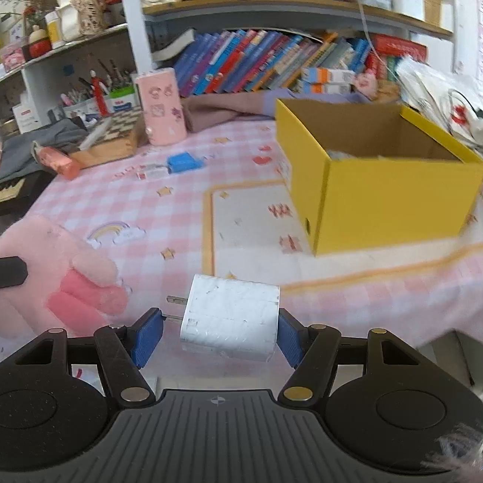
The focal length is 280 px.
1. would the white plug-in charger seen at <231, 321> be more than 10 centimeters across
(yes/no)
No.
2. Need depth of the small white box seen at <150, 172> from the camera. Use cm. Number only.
46.4
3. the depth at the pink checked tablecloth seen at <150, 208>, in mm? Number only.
397
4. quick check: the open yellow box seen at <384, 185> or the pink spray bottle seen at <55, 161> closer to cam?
open yellow box
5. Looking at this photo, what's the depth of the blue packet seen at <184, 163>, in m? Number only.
0.451
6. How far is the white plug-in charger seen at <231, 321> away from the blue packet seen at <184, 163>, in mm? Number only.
375
